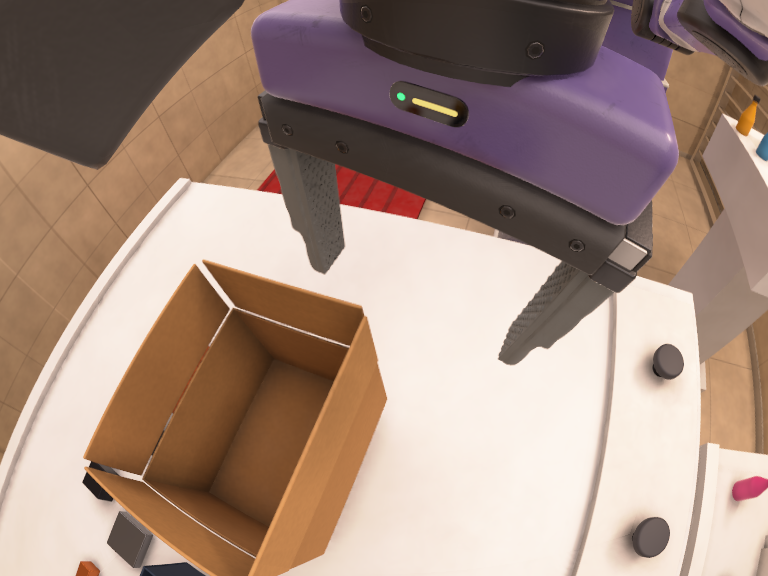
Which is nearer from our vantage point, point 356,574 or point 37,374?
point 356,574

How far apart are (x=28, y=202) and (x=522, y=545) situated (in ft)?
6.878

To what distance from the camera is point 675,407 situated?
384 mm

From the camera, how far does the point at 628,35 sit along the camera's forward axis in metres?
0.745

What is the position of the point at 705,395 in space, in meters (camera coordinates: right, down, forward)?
(1.438, 0.481, 1.128)

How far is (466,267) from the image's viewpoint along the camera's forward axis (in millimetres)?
569

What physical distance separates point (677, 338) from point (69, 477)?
1033 mm

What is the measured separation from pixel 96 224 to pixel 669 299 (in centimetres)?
231.1

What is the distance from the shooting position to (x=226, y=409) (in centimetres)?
37.2

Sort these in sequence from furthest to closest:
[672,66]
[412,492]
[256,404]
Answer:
[672,66] > [256,404] > [412,492]

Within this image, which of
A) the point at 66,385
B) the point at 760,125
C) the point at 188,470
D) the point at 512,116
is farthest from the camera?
the point at 760,125

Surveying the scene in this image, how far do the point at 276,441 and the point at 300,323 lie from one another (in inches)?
7.00

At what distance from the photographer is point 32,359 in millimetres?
1233

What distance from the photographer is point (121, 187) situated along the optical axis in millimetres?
1615

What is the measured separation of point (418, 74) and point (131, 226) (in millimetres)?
2275

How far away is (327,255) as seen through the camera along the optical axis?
20.4 cm

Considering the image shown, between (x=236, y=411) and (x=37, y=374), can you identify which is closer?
(x=236, y=411)

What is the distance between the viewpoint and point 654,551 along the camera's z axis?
0.260 meters

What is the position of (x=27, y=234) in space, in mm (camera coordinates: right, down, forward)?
(-1690, -254, 1121)

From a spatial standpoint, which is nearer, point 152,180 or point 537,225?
point 537,225

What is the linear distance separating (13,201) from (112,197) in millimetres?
611

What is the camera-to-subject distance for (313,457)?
0.208m

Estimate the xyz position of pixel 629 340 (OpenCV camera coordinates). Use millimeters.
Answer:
(364, 78, 452)
